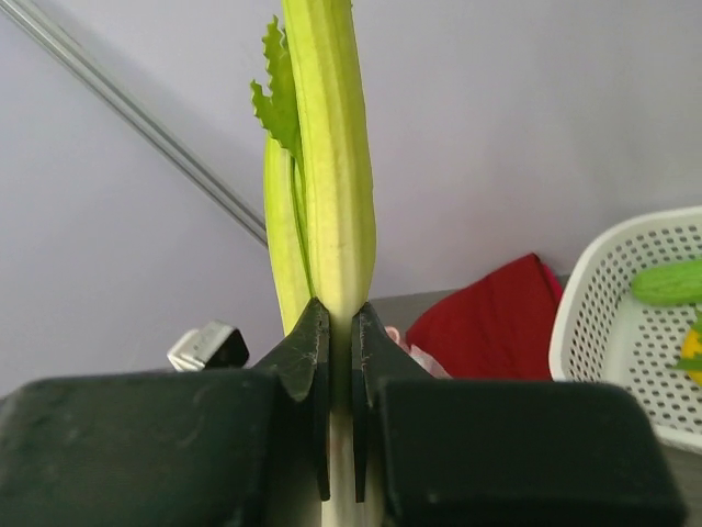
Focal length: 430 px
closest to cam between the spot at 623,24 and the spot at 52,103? The spot at 623,24
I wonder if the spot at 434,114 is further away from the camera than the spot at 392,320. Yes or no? No
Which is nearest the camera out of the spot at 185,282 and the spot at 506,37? The spot at 506,37
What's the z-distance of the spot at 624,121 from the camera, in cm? 39.8 centimetres
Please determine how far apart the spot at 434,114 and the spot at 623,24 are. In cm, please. 18.6 centimetres
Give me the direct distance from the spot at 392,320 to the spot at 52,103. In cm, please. 62.2 centimetres
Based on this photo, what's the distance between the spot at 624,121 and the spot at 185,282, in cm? 63.2 centimetres
